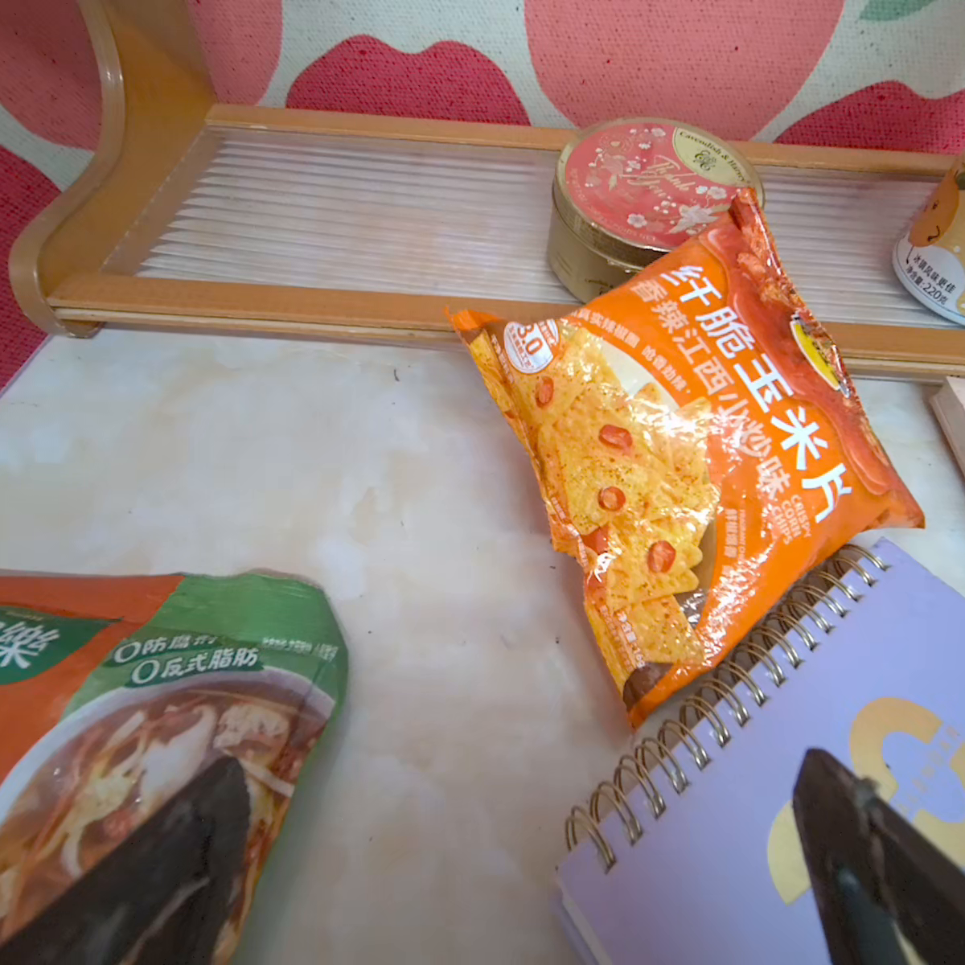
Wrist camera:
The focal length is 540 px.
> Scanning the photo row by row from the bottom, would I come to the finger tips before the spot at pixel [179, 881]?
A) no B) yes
A
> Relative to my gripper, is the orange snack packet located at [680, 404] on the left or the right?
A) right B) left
A
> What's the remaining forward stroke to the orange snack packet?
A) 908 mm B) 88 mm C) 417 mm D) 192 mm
B
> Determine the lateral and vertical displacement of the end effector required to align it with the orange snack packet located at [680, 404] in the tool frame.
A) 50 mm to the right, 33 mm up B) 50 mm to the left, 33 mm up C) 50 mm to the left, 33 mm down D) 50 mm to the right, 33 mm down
A
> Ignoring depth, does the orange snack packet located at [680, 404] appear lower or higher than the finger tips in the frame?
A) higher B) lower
A
